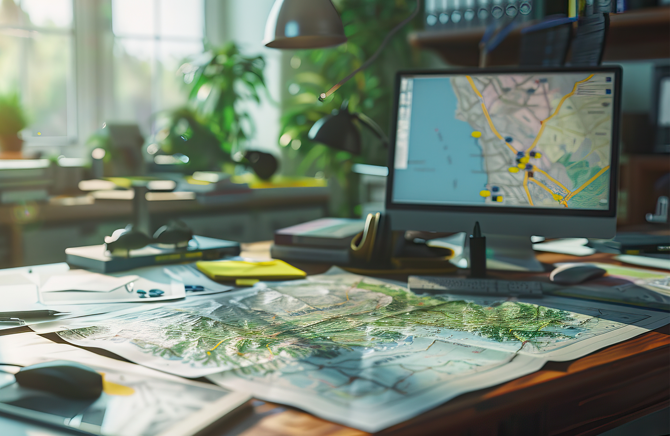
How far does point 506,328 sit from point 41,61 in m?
3.13

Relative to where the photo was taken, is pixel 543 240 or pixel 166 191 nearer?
pixel 543 240

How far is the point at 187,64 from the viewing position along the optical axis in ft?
11.0

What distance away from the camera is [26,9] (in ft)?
9.83

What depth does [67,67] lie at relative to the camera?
10.4 feet

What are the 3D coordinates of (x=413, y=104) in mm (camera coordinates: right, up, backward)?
(171, 245, -1230)

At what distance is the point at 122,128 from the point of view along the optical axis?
2715mm

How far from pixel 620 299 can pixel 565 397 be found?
416mm

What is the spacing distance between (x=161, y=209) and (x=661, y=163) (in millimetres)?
1947

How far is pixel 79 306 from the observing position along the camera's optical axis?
0.89 metres

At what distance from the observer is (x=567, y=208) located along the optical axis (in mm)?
1142

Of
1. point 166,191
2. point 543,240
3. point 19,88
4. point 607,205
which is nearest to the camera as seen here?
point 607,205

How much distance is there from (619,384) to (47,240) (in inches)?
81.3

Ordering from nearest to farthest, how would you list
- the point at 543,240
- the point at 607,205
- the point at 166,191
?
1. the point at 607,205
2. the point at 543,240
3. the point at 166,191

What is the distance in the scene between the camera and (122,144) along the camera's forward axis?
105 inches

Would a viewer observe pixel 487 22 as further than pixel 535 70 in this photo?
Yes

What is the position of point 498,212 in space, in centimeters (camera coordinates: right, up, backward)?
(34, 1, -118)

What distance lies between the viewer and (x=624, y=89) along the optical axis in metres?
2.57

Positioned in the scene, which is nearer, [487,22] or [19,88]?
[487,22]

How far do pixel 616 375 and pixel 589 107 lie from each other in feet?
2.18

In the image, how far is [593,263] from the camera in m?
1.27

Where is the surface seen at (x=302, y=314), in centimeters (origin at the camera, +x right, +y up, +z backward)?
(-5, -14, -85)

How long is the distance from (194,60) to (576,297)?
2746 millimetres
